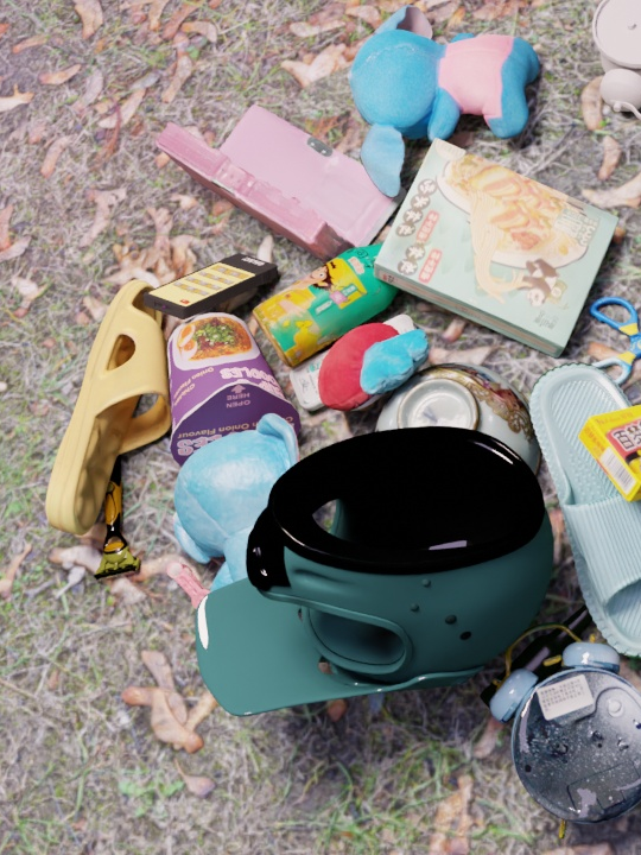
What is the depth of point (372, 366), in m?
0.960
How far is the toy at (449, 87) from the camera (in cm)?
110.5
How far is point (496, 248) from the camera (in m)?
1.007
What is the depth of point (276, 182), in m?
1.067
